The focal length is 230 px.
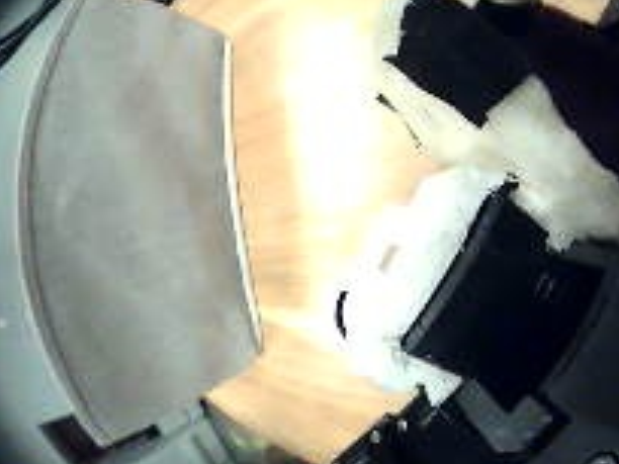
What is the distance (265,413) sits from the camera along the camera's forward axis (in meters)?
0.230

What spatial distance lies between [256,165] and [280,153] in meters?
0.027

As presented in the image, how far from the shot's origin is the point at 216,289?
0.169m

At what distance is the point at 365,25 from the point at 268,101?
0.285ft

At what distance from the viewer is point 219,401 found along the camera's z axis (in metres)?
0.305

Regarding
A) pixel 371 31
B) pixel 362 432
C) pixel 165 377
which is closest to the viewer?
pixel 371 31

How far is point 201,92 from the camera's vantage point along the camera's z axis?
16.1 cm

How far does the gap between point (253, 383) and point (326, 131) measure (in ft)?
0.856

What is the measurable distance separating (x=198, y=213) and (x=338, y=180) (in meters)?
0.103

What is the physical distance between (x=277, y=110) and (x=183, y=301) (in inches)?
5.88

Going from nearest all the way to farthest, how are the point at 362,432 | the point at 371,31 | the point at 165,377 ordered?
the point at 371,31
the point at 165,377
the point at 362,432

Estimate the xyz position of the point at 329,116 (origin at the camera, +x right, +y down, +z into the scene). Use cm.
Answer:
(1.1, -7.1, 13.1)

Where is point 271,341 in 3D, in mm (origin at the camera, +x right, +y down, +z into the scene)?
(-35, 97, 193)

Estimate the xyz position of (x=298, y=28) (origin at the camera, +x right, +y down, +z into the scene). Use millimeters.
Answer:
(-12, -150, 134)

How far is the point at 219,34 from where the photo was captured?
0.559 feet

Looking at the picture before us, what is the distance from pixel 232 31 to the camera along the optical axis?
0.585ft

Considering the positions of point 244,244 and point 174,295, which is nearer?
point 174,295

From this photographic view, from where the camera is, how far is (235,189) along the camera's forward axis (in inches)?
7.33

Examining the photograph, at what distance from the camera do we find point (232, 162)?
185mm

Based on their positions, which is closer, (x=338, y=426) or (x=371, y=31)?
(x=371, y=31)

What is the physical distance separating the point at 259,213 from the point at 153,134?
9.6 centimetres

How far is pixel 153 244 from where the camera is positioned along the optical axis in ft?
0.434
